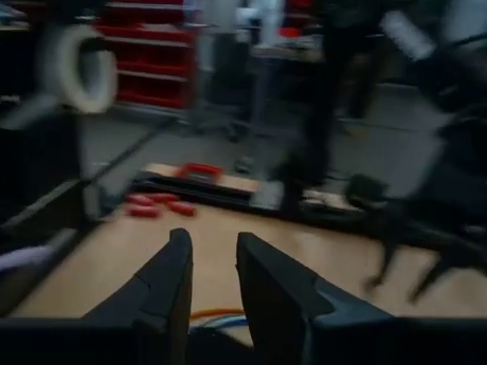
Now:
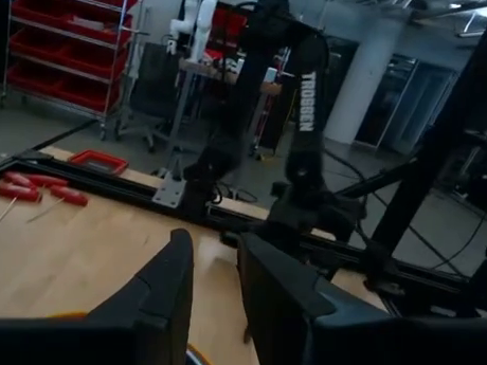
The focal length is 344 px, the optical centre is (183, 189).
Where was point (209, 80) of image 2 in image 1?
[286, 62]
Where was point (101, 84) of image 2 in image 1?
[176, 82]
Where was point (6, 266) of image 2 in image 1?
hidden
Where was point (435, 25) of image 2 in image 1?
out of view
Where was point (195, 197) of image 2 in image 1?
[291, 197]
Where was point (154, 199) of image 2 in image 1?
[253, 203]
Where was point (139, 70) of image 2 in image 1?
[212, 63]
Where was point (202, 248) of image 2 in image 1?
[305, 244]
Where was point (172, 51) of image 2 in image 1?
[242, 39]
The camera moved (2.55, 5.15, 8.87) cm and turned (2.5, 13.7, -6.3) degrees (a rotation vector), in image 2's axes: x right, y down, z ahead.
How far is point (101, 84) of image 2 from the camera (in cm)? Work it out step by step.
Same point in image 1: (176, 82)
Lens distortion: small
With the camera's turn undone = (176, 82) rotated by (-2.5, -13.7, 6.3) degrees = (104, 91)
Parallax in y = 91 − 84 = 7 px, too small to triangulate
Estimated depth ≈ 360.1 cm
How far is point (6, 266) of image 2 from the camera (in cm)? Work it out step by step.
Same point in image 1: hidden, so can't triangulate
Estimated depth ≈ 43.7 cm
